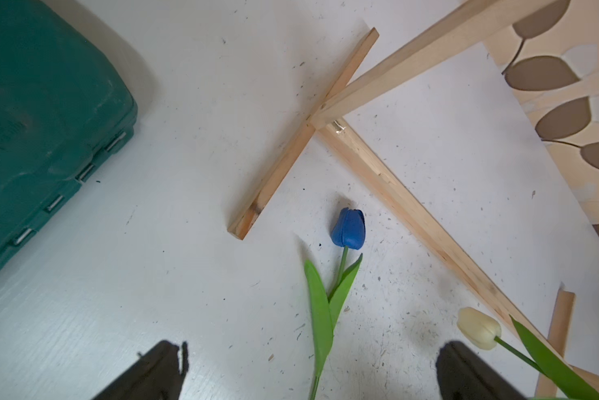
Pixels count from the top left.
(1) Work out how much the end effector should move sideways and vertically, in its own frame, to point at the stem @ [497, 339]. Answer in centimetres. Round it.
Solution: Right 24 centimetres and down 22 centimetres
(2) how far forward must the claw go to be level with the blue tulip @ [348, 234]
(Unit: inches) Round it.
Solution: 7 inches
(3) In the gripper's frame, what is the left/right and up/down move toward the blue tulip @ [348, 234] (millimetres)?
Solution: Right 38 millimetres and down 66 millimetres
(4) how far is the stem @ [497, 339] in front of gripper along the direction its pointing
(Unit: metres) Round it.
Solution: 0.17 metres
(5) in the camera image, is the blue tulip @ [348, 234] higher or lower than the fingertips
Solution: Higher
